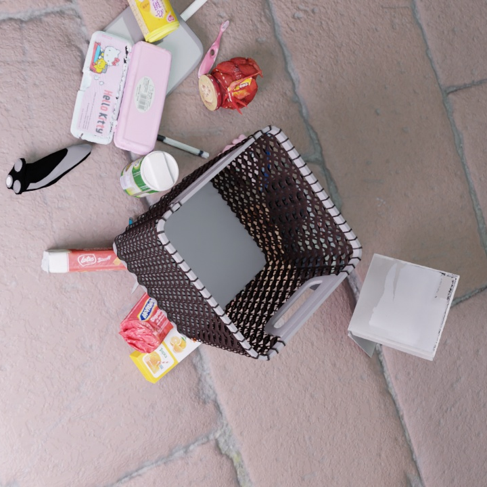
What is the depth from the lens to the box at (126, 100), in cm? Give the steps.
Opposite edges: (142, 41), (117, 147)
Real size across the view ≈ 19.3 cm
Size in the image = sqrt((142 - 117)^2 + (147 - 41)^2) = 109 px
Focal length ≈ 620 px
Depth = focal length * real size / size in the image = 620 * 19.3 / 109 = 109.8 cm
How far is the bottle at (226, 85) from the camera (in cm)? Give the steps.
Opposite edges: (198, 85), (257, 85)
Real size across the view ≈ 11.3 cm
Size in the image = 257 - 198 = 59 px
Depth = focal length * real size / size in the image = 620 * 11.3 / 59 = 118.7 cm
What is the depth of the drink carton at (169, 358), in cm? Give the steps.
Opposite edges: (144, 378), (191, 338)
Real size across the view ≈ 11.0 cm
Size in the image = sqrt((191 - 144)^2 + (378 - 338)^2) = 62 px
Depth = focal length * real size / size in the image = 620 * 11.0 / 62 = 110.0 cm
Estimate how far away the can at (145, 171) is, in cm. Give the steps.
Opposite edges: (120, 174), (178, 173)
Real size across the view ≈ 10.1 cm
Size in the image = sqrt((178 - 120)^2 + (174 - 173)^2) = 58 px
Depth = focal length * real size / size in the image = 620 * 10.1 / 58 = 108.0 cm
